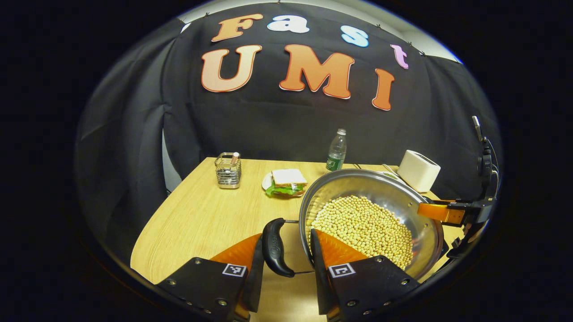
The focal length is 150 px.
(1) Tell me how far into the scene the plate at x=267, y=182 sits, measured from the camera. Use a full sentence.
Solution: The plate at x=267, y=182 sits 0.466m from the camera.
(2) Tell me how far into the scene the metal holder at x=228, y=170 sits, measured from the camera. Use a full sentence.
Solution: The metal holder at x=228, y=170 sits 0.401m from the camera.
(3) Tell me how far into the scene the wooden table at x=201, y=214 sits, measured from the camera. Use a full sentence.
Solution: The wooden table at x=201, y=214 sits 0.292m from the camera.
